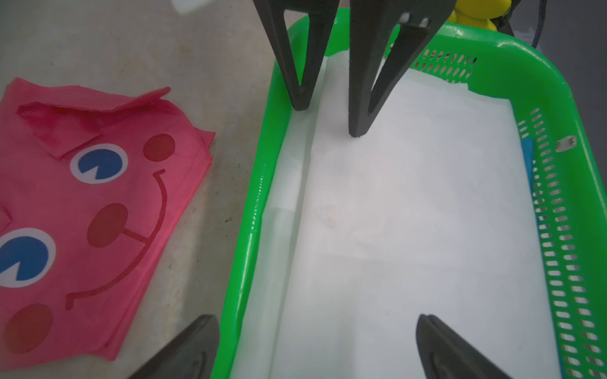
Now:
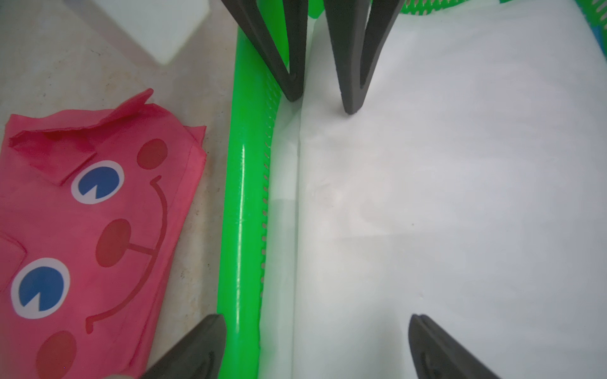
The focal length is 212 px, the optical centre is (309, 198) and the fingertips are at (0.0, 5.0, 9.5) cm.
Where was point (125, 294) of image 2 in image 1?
[111, 276]
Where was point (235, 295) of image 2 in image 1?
[237, 297]
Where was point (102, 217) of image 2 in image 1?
[99, 198]
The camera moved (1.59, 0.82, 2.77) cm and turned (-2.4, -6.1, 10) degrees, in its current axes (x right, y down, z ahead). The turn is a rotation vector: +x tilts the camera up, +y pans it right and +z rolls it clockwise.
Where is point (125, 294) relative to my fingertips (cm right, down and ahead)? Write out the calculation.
In image 1: (111, 276)
Lens distortion: small
With the camera's turn undone = (111, 276) rotated by (2.4, 6.1, -10) degrees = (166, 288)
Shift in x = 166 - 125 = 41 px
Pixels from centre = 166 - 309 = -143 px
Depth = (focal length * move right - pixels from centre * move ahead) / shift = (212 * 1.59 - (-143) * 2.77) / 41 = (337.08 - (-396.11)) / 41 = 733.19 / 41 = 17.9 cm
Right of the camera: about -15.6 cm
Down from the camera: about 7.6 cm
From the fingertips = (right, down, depth) - fingertips = (-15.6, 7.6, 17.9) - (0.0, 5.0, 9.5) = (-15.6, 2.6, 8.4) cm
Between the fingers? no
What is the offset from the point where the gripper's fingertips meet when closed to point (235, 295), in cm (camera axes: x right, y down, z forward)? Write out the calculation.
In image 1: (237, 297)
Lens distortion: small
With the camera's turn undone = (237, 297) rotated by (2.4, 6.1, -10) degrees = (279, 293)
Shift in x = 279 - 235 = 44 px
Pixels from centre = 279 - 309 = -30 px
Depth = (focal length * move right - pixels from centre * move ahead) / shift = (212 * 1.59 - (-30) * 2.77) / 44 = (337.08 - (-83.1)) / 44 = 420.18 / 44 = 9.5 cm
Right of the camera: about -3.4 cm
Down from the camera: about 4.1 cm
From the fingertips = (right, down, depth) - fingertips = (-3.4, 4.1, 9.5) - (0.0, 5.0, 9.5) = (-3.4, -0.9, 0.0) cm
Between the fingers? maybe
